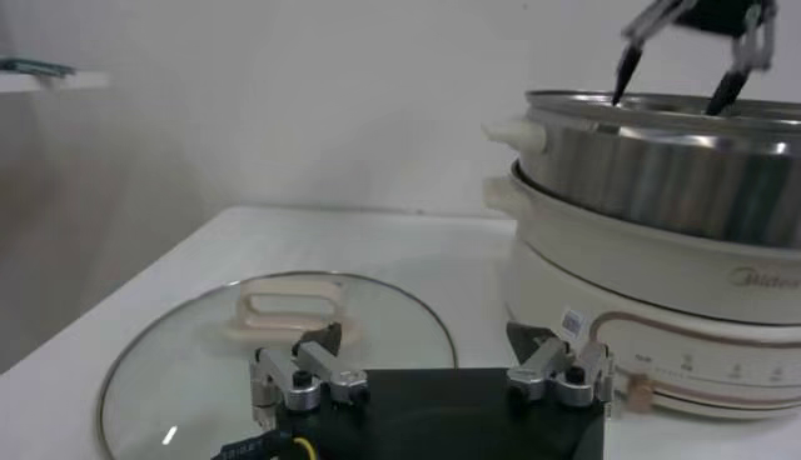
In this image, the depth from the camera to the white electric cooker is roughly 27.3 centimetres.
